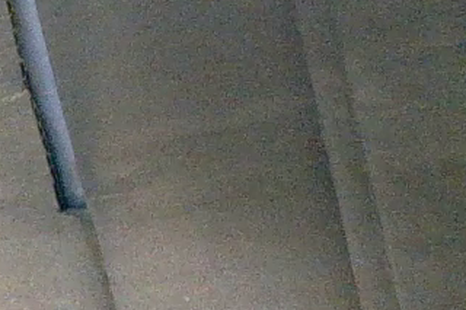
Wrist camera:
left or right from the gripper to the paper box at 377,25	right
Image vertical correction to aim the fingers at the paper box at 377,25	up
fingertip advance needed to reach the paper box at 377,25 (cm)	2
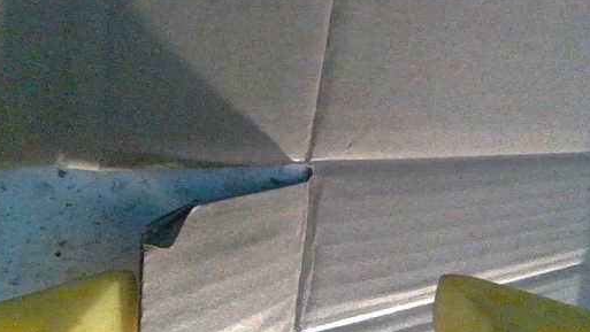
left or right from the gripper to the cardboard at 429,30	right
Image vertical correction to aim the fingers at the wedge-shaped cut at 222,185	up
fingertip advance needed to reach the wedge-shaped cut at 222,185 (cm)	2
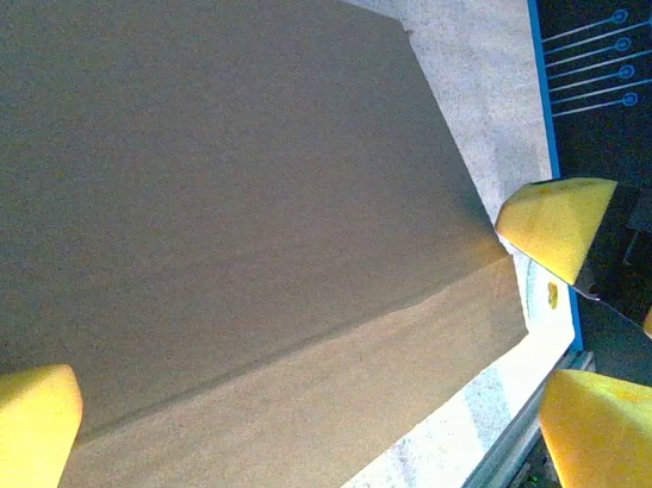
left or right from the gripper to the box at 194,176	left
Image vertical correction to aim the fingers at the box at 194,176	up
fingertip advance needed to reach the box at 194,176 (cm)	7
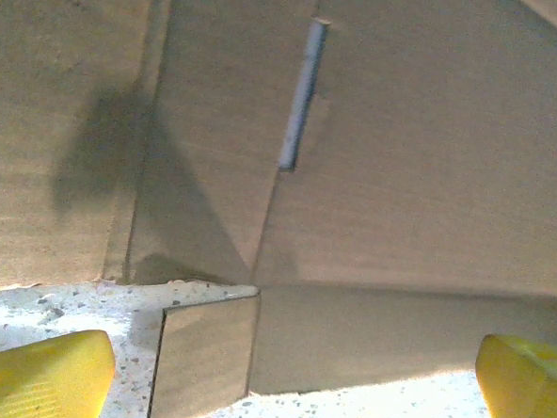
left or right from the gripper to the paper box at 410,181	right
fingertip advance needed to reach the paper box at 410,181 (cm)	10
